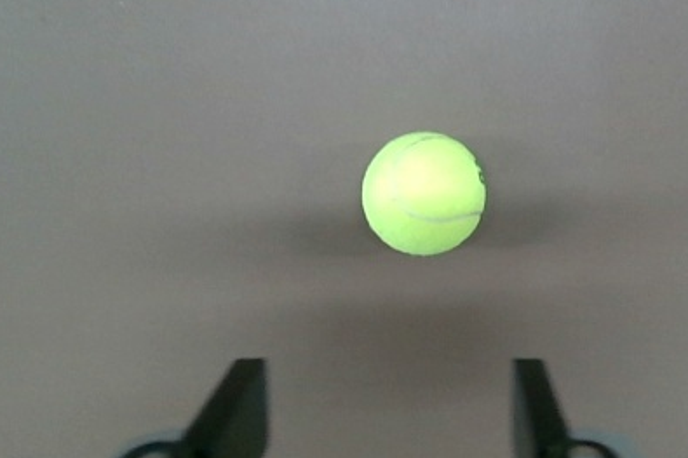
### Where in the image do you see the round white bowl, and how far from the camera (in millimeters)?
Can't see any round white bowl

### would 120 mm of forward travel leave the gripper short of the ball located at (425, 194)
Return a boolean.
True

